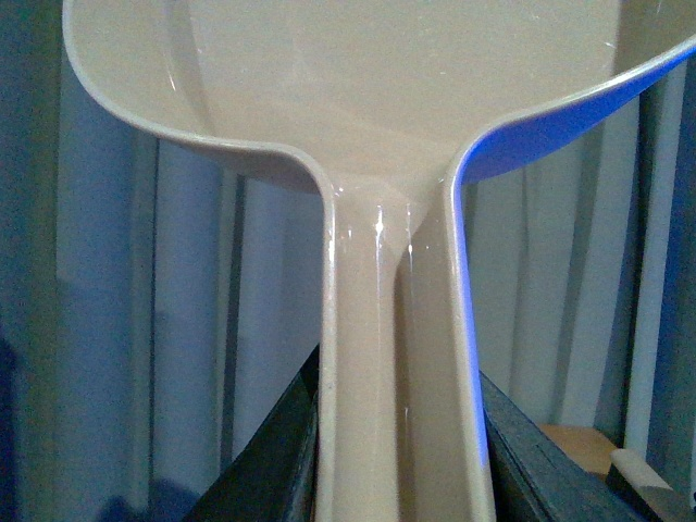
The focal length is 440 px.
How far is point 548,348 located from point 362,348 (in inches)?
30.12

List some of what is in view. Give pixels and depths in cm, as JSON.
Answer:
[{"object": "beige dustpan", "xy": [359, 77], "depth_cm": 17.5}]

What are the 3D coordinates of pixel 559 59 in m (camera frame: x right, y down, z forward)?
(0.078, -0.077, 0.159)

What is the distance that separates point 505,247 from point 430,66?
61.6 centimetres

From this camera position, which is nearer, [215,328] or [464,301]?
[464,301]

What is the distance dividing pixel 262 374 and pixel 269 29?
575mm

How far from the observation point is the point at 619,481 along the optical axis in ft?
1.846

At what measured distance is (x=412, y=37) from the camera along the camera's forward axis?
17.4cm

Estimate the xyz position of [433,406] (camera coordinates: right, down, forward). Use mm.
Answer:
(16, 26, 80)

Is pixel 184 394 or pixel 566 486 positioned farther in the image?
pixel 184 394

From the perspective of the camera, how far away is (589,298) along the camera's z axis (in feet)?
2.383

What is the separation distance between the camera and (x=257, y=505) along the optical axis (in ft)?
0.195

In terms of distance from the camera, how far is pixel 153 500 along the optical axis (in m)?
0.717

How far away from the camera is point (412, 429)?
0.283ft

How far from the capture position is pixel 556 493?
62mm

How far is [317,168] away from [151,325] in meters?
0.684

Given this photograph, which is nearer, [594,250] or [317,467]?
[317,467]

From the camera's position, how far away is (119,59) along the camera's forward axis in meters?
0.157
